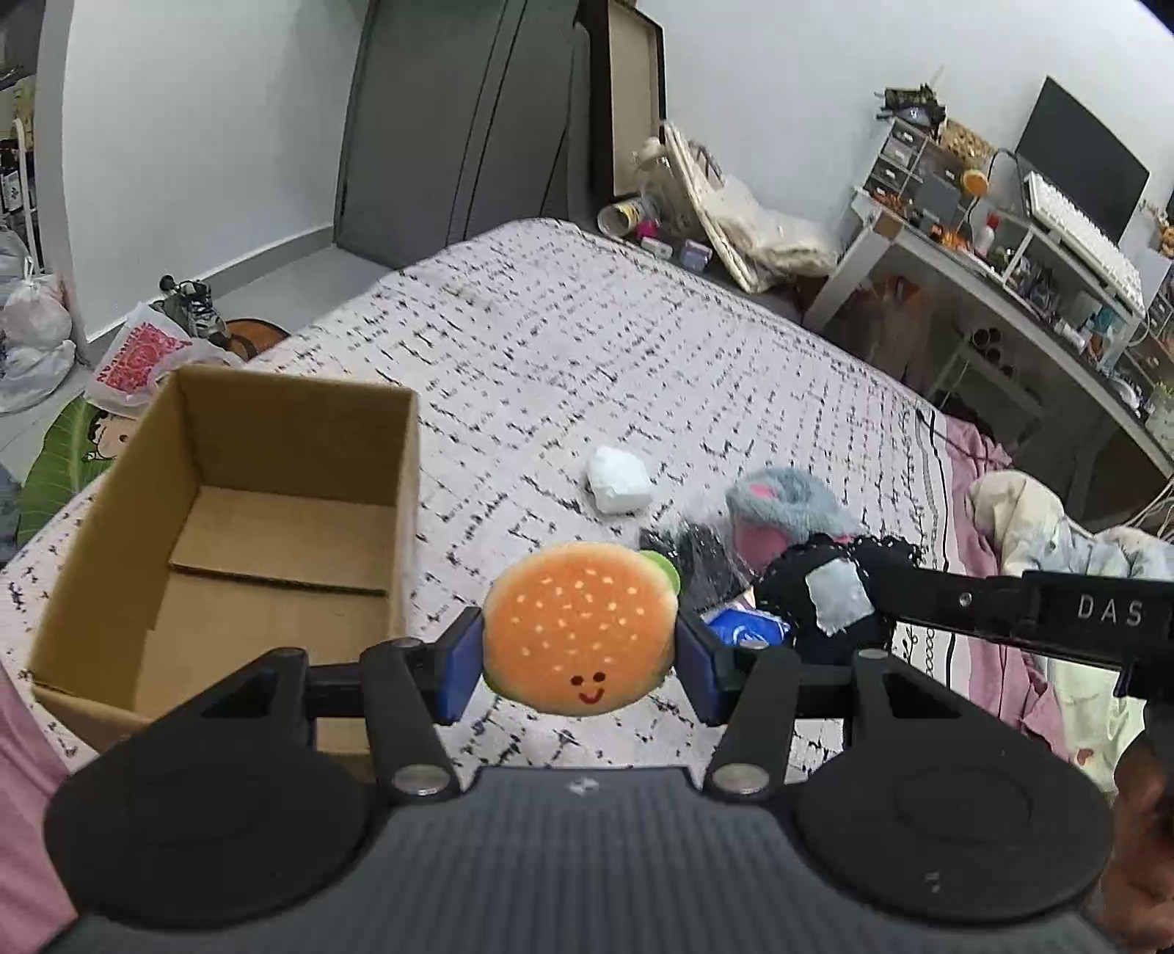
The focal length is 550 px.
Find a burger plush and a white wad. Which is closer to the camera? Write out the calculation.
Burger plush: at (580, 628), depth: about 13.0 cm
White wad: at (618, 481), depth: about 36.8 cm
Depths: 13.0 < 36.8
Closer: burger plush
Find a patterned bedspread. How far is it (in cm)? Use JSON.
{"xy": [558, 368], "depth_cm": 48.3}
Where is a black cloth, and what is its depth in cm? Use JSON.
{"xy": [830, 595], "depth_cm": 17.6}
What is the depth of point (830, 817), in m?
0.049
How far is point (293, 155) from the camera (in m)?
1.148
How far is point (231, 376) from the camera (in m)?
0.251
